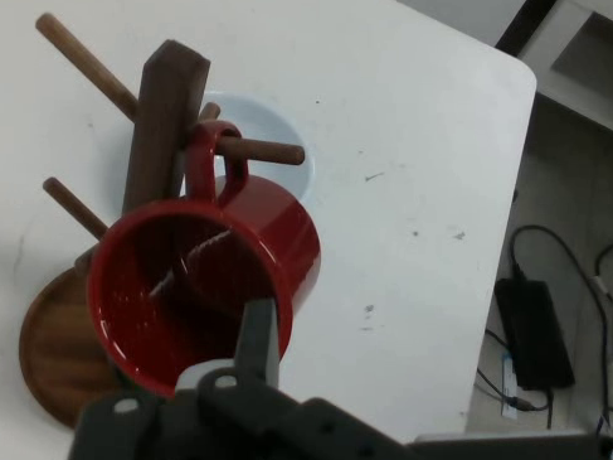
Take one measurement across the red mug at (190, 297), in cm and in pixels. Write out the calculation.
Physical size: about 12.2 cm
Edge pixels: (126, 374), (282, 188)
Size in the image = sqrt((282 - 126)^2 + (374 - 188)^2) = 243 px
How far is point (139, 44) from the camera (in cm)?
73.5
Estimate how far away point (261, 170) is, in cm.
68.1
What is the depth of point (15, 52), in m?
0.687
